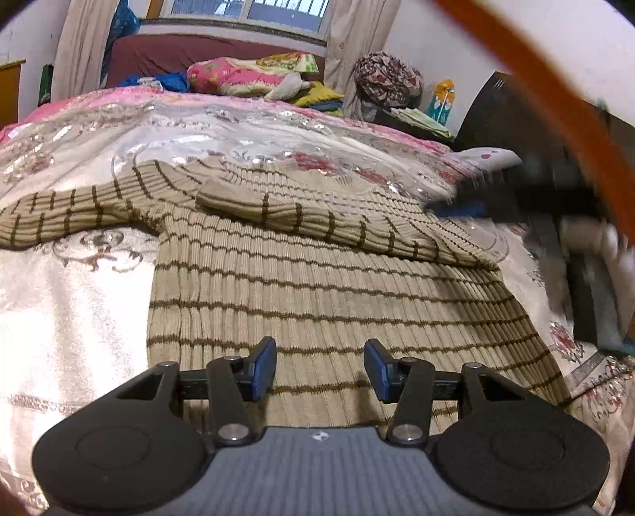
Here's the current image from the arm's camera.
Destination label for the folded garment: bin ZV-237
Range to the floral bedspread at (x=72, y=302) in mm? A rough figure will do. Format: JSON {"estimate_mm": 141}
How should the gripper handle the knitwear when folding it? Pinch the fabric gently near an edge and lift it slowly so the knit does not stretch or snag.
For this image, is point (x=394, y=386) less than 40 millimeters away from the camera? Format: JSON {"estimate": false}
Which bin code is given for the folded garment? Bin ZV-237
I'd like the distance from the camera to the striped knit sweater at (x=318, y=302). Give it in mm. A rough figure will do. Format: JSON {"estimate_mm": 209}
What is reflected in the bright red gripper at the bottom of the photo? The gripper at the bottom is black and dark grey, not bright red, and no clear reflection shows in it.
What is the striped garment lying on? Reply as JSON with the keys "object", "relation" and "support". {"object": "striped garment", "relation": "on", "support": "bed"}
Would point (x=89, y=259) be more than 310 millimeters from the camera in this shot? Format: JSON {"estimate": false}
